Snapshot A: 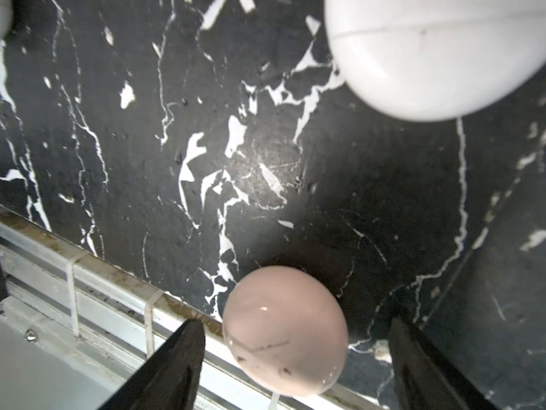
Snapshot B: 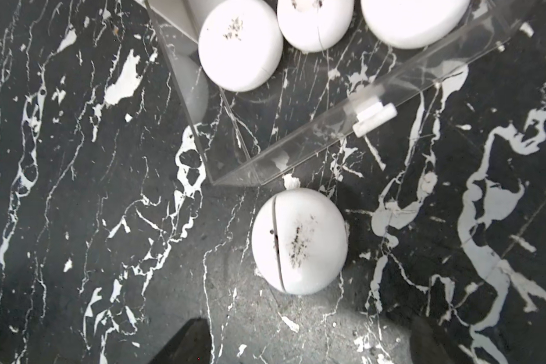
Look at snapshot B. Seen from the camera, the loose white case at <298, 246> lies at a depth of one hundred forty-one millimetres.
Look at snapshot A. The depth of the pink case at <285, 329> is eighty-seven millimetres.
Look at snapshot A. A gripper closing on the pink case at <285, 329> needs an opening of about forty-seven millimetres.
